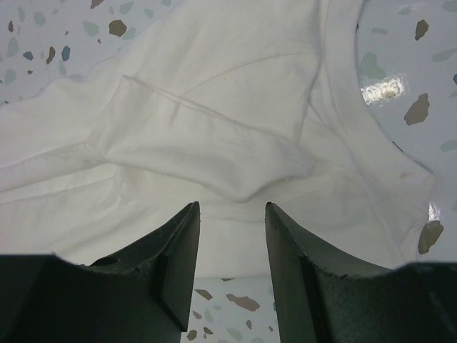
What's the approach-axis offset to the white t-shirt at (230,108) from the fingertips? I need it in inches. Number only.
4.5

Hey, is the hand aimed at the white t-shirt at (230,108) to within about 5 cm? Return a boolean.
true

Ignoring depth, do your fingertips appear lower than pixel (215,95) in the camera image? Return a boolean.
true

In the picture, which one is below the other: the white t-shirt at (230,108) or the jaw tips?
the jaw tips

